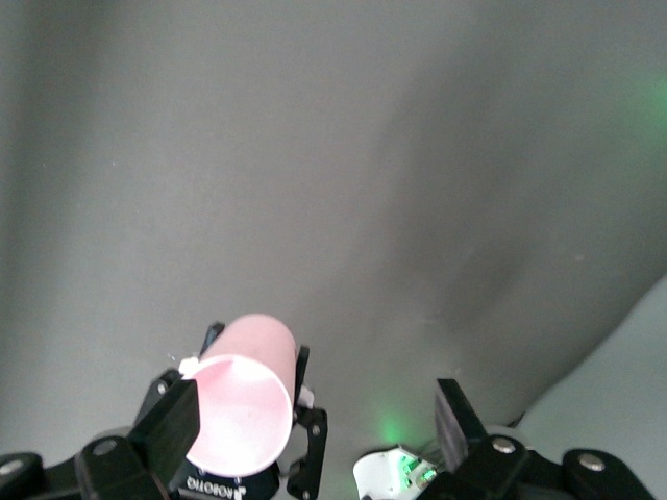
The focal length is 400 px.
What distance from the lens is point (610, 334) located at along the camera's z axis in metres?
0.78

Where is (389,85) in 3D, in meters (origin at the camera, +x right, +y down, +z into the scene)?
(0.075, -0.236, 0.571)

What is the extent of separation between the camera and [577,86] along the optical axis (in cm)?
57.4

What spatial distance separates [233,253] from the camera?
69.3 centimetres

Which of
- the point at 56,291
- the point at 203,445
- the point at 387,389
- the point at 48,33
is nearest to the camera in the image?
the point at 203,445

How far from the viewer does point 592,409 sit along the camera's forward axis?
0.75 meters

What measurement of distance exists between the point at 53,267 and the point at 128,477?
756mm

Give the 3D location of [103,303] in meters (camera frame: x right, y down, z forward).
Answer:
(-0.429, 0.096, 0.738)

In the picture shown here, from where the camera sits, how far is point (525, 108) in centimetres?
58.8

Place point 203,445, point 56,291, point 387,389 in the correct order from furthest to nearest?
point 387,389
point 56,291
point 203,445

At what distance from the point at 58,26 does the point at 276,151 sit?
325 mm

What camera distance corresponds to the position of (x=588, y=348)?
31.46 inches

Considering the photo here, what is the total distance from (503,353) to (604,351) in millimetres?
186

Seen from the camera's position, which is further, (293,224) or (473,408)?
(473,408)

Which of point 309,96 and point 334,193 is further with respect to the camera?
point 334,193

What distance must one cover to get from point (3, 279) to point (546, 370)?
1.05 m

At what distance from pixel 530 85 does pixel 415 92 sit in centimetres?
16.6

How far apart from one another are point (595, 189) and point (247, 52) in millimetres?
574

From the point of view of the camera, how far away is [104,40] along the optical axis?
1.772 ft

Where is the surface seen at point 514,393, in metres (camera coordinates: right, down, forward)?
(0.381, 0.304, 0.857)

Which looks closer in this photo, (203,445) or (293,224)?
(203,445)

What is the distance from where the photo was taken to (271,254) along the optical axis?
695 mm

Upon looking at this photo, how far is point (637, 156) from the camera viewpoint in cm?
62.0
